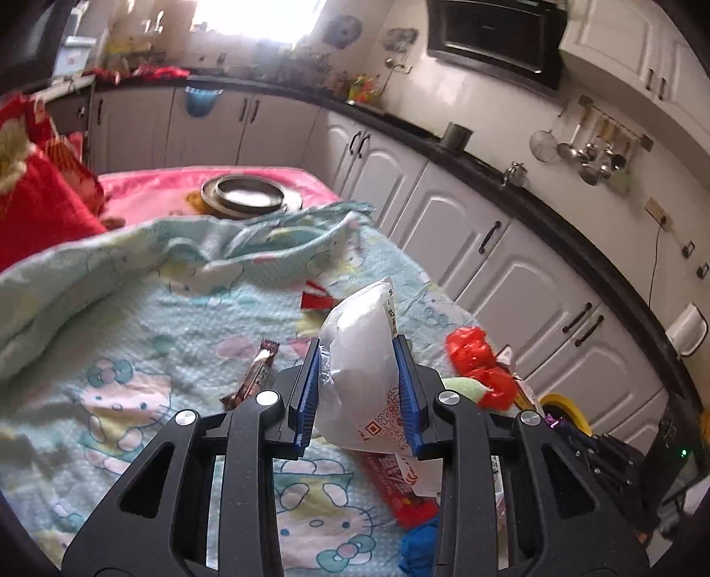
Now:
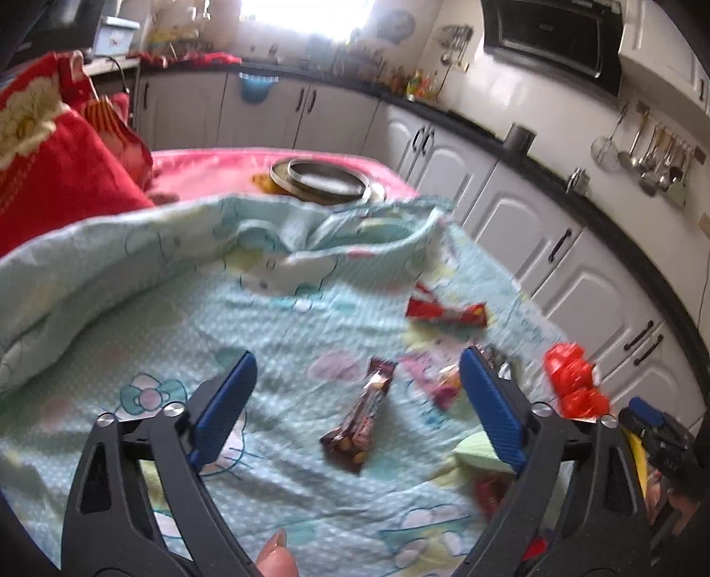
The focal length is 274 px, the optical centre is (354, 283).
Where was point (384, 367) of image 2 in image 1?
[271, 346]
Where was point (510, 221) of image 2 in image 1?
[441, 217]
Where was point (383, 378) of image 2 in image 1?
[269, 354]
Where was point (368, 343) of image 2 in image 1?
[264, 329]
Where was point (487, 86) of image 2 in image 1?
[429, 87]
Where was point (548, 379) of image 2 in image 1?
[449, 360]
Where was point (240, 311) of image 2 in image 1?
[168, 309]
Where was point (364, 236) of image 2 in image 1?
[273, 243]
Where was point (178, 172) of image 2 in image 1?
[125, 195]
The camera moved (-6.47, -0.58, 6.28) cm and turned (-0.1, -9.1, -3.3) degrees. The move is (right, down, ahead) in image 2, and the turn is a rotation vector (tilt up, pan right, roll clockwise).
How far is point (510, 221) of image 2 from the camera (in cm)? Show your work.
In image 1: (441, 217)
Lens distortion: too large to triangulate
Depth: about 82.5 cm
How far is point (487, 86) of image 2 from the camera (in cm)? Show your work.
In image 1: (429, 87)
Lens distortion: too large to triangulate
Depth: about 122.9 cm
